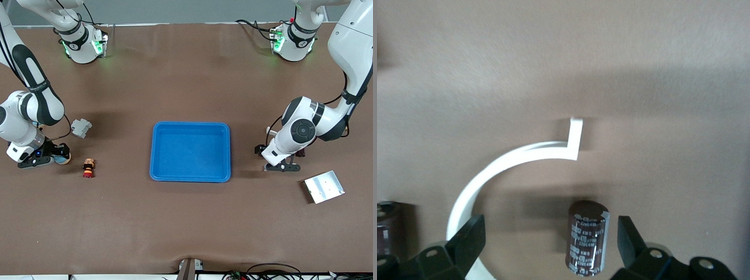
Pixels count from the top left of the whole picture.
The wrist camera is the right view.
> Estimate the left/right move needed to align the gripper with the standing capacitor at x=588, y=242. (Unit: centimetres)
Just about 2.6 centimetres right.
